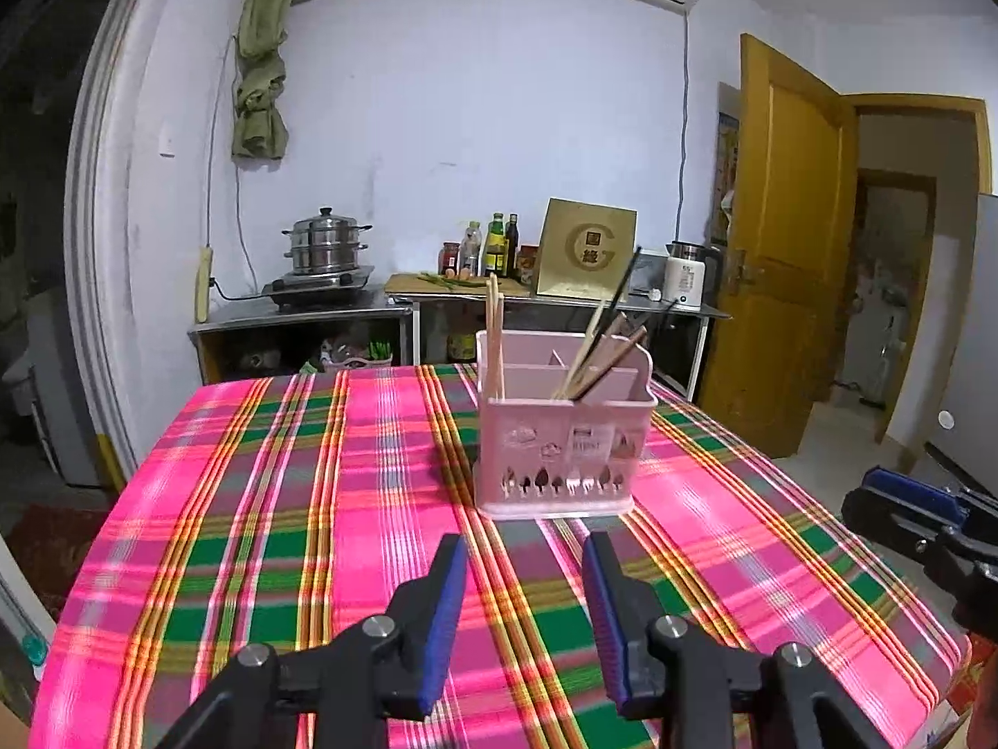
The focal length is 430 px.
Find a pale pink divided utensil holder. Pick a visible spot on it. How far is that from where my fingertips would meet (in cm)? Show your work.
Where the fingertips would meet: pixel (521, 546), depth ≈ 13.1 cm
Pale pink divided utensil holder: pixel (549, 457), depth ≈ 34.6 cm
Forward = object depth - fingertip depth = 34.6 - 13.1 = 21.5 cm
Right of the fingertips ≈ 2.2 cm
Down from the fingertips ≈ -1.7 cm
Distance = √(forward² + right² + down²) = √(21.5² + 2.2² + (-1.7)²) = 21.7 cm
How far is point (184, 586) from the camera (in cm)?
23.8
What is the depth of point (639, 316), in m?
1.56
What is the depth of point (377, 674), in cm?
6.4
